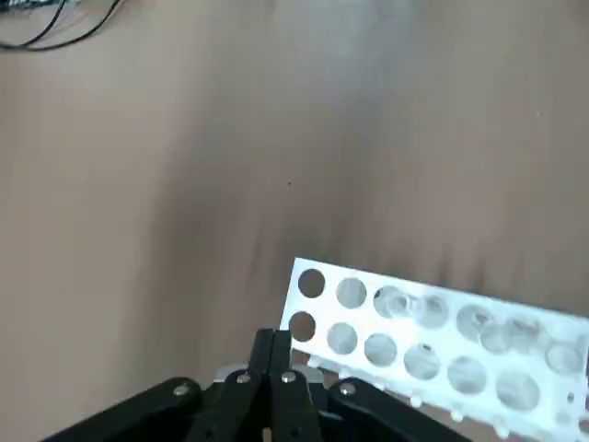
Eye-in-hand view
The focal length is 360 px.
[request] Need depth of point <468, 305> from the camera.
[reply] Around 234 millimetres
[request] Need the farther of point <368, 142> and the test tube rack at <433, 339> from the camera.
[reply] Point <368, 142>
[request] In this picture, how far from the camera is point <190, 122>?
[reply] Around 485 millimetres
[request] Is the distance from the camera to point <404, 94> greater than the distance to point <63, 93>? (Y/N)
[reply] N
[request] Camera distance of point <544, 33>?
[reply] Around 332 millimetres
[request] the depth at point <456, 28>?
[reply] Around 365 millimetres
